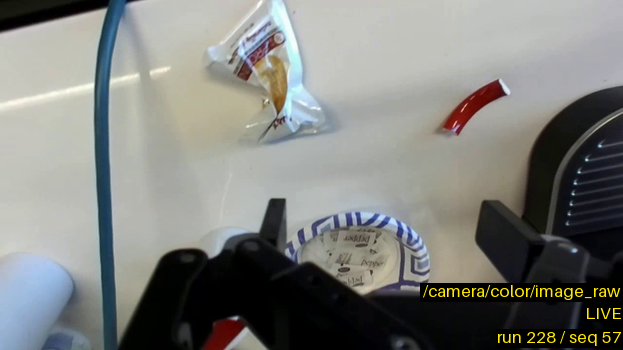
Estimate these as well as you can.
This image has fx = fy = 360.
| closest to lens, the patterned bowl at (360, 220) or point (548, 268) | point (548, 268) |
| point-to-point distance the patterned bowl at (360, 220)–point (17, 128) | 28.4 cm |
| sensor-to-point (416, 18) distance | 26.0 cm |
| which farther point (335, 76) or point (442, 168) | point (442, 168) |
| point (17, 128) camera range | 28.2 cm |
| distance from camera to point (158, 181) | 31.3 cm |
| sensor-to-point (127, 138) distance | 29.2 cm |
